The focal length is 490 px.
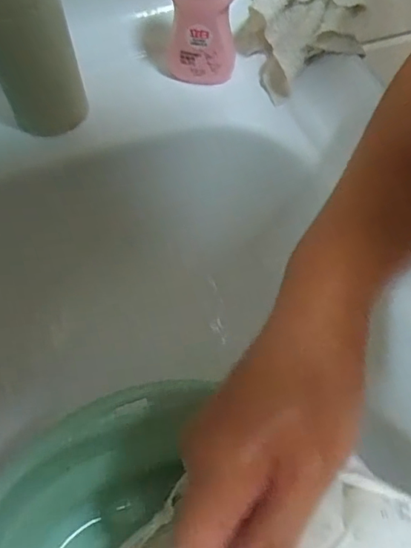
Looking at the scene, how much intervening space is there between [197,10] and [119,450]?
285mm

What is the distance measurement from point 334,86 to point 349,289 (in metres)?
0.201

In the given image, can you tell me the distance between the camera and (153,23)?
1.225ft

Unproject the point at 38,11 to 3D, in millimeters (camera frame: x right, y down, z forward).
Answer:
(-92, -144, 263)

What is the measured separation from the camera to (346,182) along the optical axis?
0.270 m

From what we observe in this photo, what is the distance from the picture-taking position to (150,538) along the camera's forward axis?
0.309 m

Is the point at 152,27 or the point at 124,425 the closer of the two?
the point at 124,425

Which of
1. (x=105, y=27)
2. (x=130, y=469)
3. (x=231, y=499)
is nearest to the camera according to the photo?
(x=231, y=499)

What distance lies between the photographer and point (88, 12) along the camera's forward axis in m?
0.365

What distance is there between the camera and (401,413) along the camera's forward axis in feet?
1.028

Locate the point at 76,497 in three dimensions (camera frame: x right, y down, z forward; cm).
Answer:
(-7.7, 13.3, 30.8)

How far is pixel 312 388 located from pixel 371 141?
0.498 ft

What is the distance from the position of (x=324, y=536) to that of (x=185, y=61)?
1.011 feet

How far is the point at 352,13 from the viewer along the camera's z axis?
1.145 ft

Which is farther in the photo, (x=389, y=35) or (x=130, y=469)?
(x=389, y=35)

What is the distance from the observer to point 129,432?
30.0 cm

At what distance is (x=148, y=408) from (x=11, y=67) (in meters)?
0.224

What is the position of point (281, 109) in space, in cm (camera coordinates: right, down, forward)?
(5.8, -12.5, 36.3)

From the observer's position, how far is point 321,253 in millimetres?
243

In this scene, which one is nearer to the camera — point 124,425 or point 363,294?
point 363,294

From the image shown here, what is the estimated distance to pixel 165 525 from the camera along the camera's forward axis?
31.6cm

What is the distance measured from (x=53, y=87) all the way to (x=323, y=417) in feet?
0.846

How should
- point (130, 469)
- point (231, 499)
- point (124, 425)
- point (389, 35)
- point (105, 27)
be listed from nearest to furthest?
1. point (231, 499)
2. point (124, 425)
3. point (130, 469)
4. point (105, 27)
5. point (389, 35)
